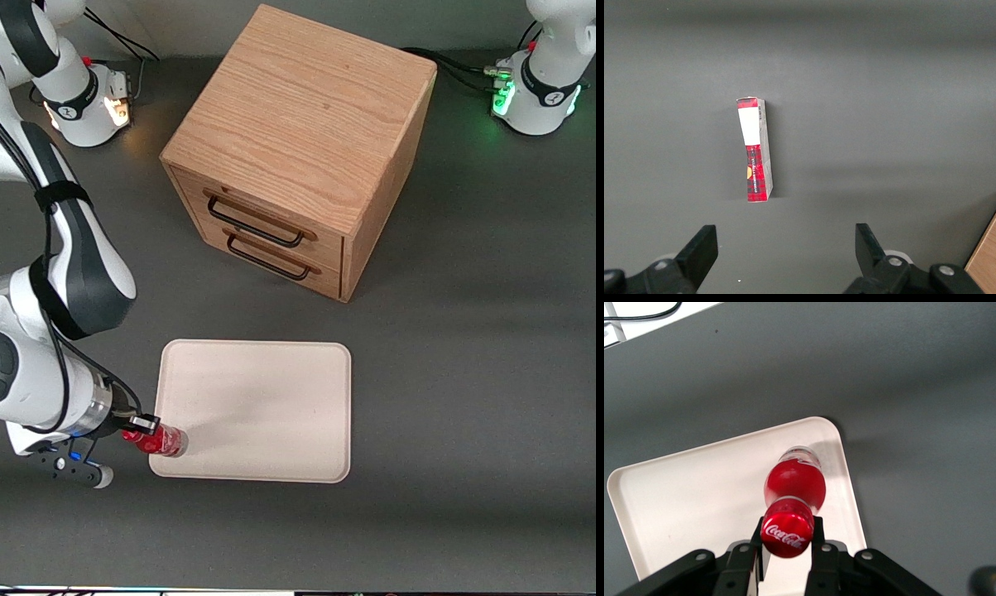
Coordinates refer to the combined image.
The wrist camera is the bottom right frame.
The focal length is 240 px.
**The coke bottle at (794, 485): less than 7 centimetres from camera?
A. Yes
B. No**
B

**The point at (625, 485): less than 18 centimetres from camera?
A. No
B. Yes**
A

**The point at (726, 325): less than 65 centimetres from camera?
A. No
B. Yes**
B

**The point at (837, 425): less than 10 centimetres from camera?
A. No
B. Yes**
A

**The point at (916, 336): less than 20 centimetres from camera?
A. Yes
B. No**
B

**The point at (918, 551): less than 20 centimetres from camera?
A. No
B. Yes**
A

